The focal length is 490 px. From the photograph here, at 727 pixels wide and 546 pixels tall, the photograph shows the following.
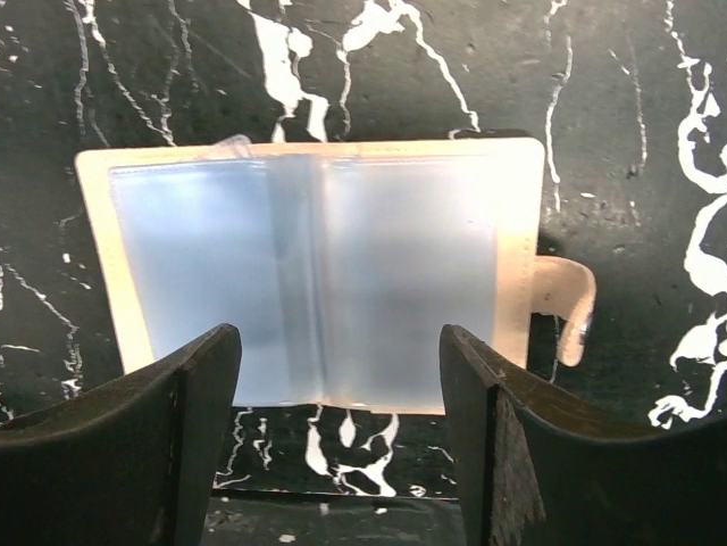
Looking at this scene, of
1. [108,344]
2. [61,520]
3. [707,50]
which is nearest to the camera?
[61,520]

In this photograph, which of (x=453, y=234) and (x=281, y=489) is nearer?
(x=453, y=234)

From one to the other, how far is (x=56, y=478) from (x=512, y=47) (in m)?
0.158

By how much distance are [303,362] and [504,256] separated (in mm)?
85

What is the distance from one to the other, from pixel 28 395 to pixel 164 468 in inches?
6.84

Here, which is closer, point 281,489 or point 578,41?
point 578,41

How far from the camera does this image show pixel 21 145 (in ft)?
0.589

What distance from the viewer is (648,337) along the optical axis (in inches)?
7.13

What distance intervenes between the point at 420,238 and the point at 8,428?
0.126m

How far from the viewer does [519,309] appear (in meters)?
0.178

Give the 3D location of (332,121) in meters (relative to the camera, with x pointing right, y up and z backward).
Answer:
(-0.011, 0.051, -0.166)

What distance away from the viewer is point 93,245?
0.626 feet

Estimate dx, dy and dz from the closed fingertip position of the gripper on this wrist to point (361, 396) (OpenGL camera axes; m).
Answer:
(0.008, -0.030, -0.045)

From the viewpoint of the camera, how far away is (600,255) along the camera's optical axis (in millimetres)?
172

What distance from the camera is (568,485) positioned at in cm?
6.0

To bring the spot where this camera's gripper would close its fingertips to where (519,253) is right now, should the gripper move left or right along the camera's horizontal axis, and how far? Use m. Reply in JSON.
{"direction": "right", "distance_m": 0.062}

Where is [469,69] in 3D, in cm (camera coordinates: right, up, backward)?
(3.4, 6.4, -15.6)

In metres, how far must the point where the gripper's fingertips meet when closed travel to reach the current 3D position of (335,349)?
0.041

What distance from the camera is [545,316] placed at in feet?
0.598

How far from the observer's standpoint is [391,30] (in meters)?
0.155

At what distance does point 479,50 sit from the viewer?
0.154m

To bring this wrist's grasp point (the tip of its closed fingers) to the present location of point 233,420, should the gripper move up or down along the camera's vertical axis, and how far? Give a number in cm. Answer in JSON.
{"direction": "down", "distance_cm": 4.5}

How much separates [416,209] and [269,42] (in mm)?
72

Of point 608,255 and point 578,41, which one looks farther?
point 608,255

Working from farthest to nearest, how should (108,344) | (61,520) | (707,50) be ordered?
(108,344) > (707,50) > (61,520)

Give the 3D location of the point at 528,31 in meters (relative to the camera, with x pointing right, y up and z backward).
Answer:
(0.051, 0.074, -0.151)
